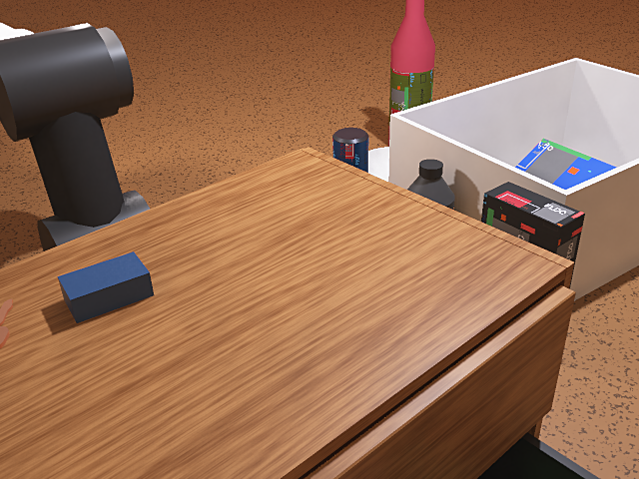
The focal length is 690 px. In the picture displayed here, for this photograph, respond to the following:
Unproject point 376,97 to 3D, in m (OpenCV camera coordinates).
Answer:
(0.125, -0.311, 1.501)

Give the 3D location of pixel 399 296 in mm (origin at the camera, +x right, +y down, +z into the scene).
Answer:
(53, 38, 452)

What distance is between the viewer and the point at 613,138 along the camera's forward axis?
3.716ft

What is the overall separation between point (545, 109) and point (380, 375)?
2.903 feet

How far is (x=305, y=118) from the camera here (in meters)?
1.411

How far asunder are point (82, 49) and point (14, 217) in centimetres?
48.6

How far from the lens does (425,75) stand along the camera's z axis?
46.50 inches

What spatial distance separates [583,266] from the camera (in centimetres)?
84.4

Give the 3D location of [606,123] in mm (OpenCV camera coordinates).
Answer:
(472, -191, 1134)

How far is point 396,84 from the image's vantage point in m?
1.197

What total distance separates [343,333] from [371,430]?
70mm

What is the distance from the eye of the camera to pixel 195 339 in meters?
0.421

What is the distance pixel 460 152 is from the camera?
0.869m

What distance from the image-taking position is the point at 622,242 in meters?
0.875

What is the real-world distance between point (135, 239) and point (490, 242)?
0.267 metres

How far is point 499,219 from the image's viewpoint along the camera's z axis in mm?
749

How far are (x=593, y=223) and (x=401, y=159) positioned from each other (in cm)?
27.9
